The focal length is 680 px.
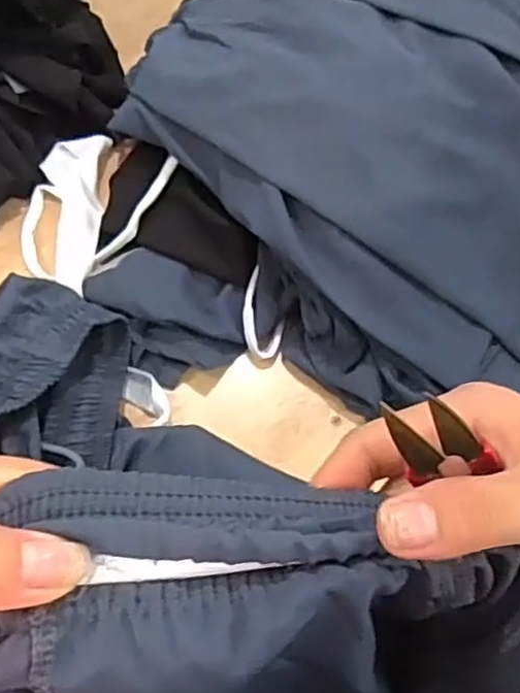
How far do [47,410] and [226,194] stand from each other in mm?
199

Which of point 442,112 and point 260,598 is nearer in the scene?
point 260,598

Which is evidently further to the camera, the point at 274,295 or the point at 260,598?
the point at 274,295

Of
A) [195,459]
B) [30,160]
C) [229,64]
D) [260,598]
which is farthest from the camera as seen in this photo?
[30,160]

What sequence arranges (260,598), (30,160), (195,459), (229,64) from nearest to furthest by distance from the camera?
(260,598), (195,459), (229,64), (30,160)

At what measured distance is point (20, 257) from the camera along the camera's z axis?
555 millimetres

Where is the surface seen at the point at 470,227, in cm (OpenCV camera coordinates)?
(14.9, -8.4, 48.3)

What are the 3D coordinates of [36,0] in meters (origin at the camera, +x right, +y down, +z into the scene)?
(-0.177, -0.274, 0.537)

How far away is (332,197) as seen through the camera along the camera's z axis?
480 mm

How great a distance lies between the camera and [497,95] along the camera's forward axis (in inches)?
19.52

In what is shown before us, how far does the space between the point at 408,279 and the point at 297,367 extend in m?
0.104

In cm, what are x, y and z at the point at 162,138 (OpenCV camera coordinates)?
(-7.5, -16.0, 52.2)

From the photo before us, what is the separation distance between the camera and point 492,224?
19.01 inches

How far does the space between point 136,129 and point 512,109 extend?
0.925 feet

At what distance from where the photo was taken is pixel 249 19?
0.516 metres

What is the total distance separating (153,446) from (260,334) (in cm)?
12.3

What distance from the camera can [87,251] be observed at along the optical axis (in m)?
0.554

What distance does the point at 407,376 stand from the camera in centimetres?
48.8

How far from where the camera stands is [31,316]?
493 mm

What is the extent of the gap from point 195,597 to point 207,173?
0.384 m

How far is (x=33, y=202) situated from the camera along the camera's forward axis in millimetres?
575

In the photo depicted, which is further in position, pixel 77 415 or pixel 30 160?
pixel 30 160

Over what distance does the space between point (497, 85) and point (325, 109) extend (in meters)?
0.132
